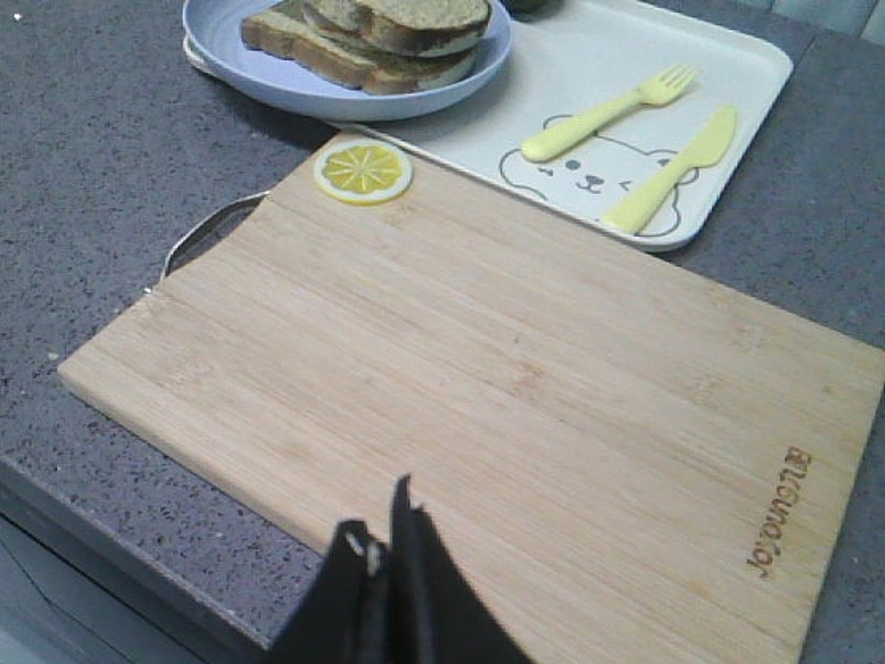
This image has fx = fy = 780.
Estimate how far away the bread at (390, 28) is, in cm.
50.4
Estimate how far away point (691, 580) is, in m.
0.31
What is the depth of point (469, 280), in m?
0.41
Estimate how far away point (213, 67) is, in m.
0.51
